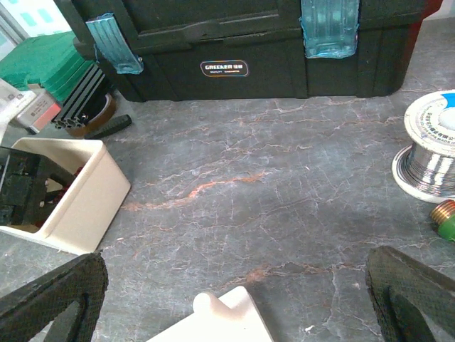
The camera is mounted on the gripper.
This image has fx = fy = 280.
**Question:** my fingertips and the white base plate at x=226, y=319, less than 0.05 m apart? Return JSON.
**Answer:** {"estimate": false}

